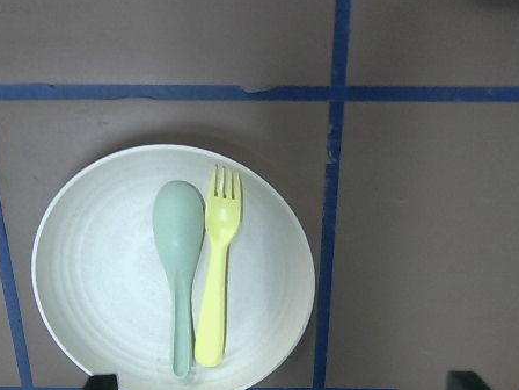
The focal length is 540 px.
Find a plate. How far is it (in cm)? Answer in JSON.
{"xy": [102, 296], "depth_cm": 41.1}
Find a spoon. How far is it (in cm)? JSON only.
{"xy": [177, 207], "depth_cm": 37.6}
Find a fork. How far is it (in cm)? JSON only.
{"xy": [226, 194], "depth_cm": 37.1}
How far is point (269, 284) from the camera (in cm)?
41.4
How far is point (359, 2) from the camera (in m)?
0.337
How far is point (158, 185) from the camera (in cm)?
38.2
